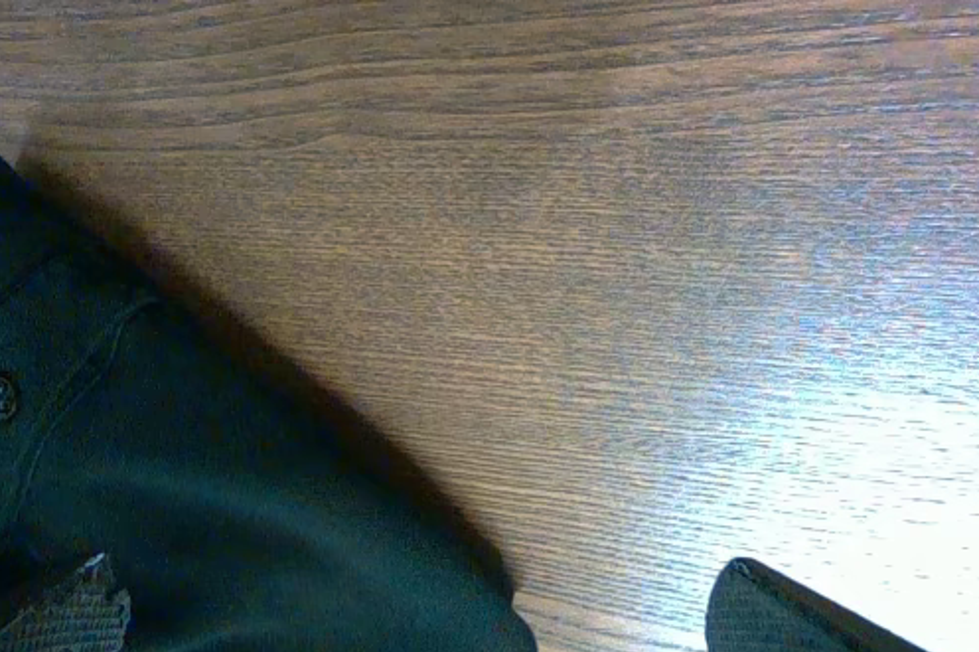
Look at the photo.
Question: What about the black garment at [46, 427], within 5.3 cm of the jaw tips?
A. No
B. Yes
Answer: A

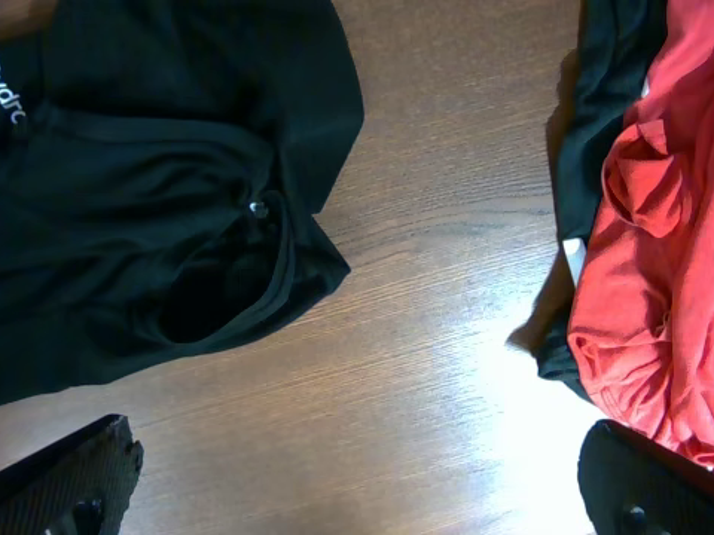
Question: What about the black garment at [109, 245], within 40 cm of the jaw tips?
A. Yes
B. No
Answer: A

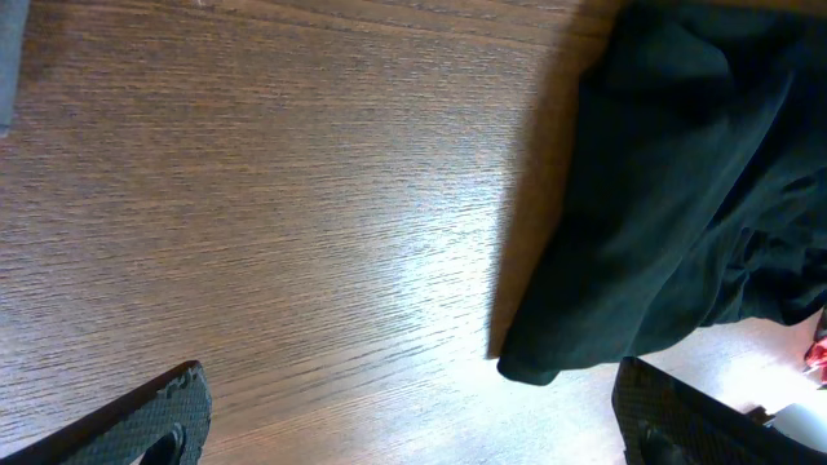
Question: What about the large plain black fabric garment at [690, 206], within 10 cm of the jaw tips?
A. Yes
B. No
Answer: B

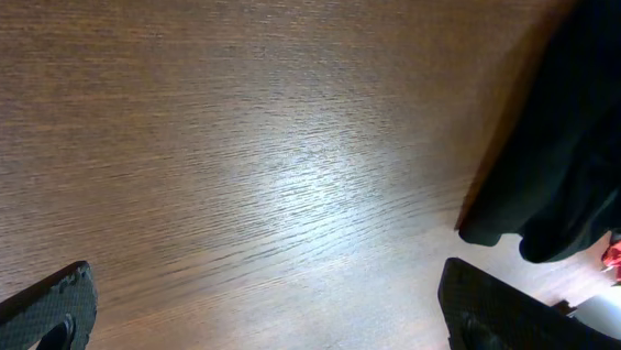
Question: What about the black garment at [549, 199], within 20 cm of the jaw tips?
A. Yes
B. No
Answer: B

